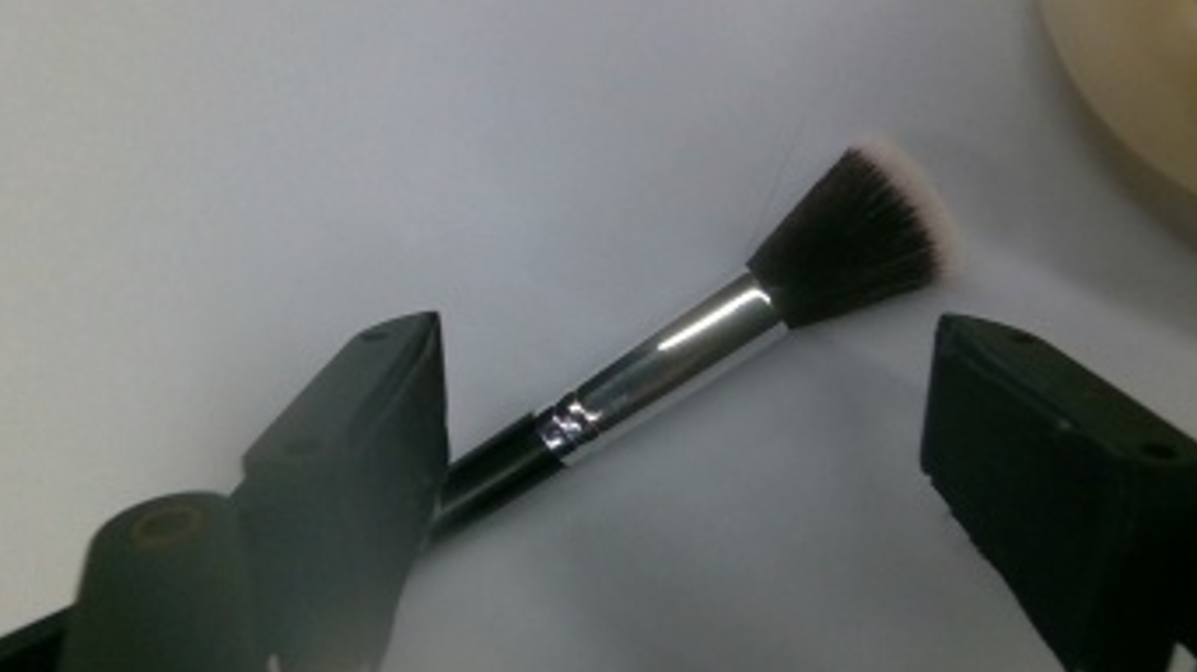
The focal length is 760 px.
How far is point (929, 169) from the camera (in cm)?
13.4
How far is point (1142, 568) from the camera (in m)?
0.07
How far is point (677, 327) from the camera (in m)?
0.13
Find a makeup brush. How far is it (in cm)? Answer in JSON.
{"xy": [859, 250], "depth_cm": 12.2}
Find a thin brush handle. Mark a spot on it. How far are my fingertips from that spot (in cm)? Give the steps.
Where the fingertips would meet: at (679, 357), depth ≈ 11.2 cm
Thin brush handle: at (729, 323), depth ≈ 12.8 cm
Ahead = object depth - fingertip depth = 12.8 - 11.2 = 1.6 cm
Right of the fingertips ≈ 1.0 cm
Down from the fingertips ≈ -0.5 cm
Straight-line distance = sqrt(ahead^2 + right^2 + down^2) = sqrt(1.6^2 + 1.0^2 + (-0.5)^2) = 2.0 cm
